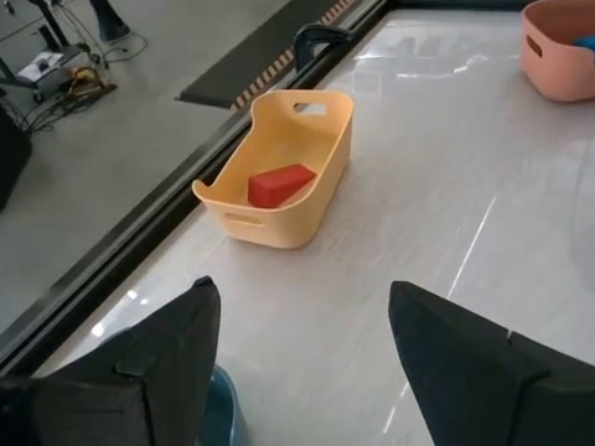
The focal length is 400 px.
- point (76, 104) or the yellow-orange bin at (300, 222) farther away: Point (76, 104)
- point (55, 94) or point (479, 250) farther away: Point (55, 94)
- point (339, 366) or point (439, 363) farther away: Point (339, 366)
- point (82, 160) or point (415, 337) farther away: Point (82, 160)
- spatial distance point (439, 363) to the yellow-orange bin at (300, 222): 23.1 cm
